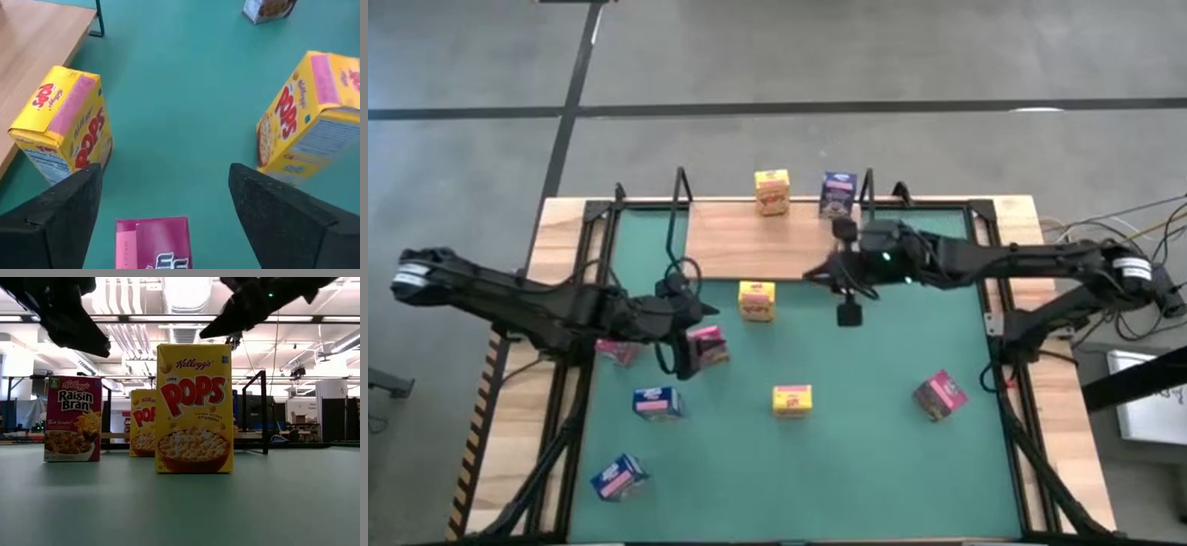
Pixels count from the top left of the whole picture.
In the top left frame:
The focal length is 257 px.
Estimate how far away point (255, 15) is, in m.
0.423
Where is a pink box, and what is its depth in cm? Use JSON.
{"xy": [152, 244], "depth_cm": 13.7}
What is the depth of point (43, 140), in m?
0.174
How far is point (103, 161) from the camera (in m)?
0.275
